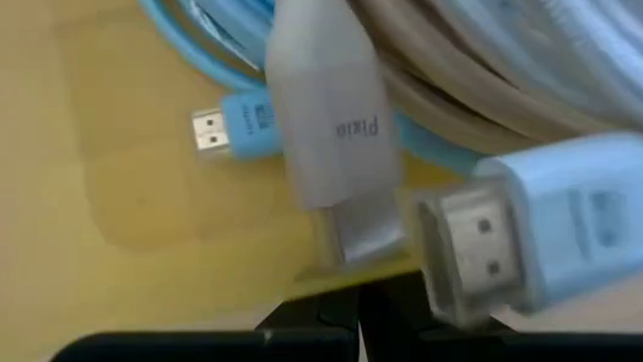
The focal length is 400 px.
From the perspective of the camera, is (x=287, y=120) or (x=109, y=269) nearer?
(x=287, y=120)

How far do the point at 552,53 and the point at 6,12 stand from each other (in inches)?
6.15

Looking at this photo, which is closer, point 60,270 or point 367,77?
point 367,77

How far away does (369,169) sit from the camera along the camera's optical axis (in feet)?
0.233

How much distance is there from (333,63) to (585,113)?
4.2 cm

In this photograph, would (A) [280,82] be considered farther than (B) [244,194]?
No

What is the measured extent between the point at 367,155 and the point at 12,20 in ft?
0.429

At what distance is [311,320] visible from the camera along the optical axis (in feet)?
0.201

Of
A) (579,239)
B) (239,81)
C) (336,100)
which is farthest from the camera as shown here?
(239,81)

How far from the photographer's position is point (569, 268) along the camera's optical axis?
1.77 inches

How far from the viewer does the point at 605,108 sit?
0.062 metres

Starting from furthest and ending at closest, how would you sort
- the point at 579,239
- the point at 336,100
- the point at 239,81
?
the point at 239,81 > the point at 336,100 > the point at 579,239

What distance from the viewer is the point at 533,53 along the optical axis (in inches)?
2.45

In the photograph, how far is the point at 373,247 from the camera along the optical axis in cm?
7.5

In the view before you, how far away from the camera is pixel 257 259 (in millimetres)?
127

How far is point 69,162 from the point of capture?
12.7 cm

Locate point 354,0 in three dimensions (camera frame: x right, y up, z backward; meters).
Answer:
(0.006, 0.034, -0.075)

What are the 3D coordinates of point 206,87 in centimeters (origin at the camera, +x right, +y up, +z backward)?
(-3.8, 3.0, -12.9)

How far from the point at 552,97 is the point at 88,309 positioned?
0.462ft

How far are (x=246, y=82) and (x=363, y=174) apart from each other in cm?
5.7

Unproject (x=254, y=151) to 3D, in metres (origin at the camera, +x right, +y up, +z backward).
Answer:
(-0.018, 0.008, -0.104)

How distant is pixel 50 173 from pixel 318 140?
10.7cm

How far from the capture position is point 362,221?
0.240ft
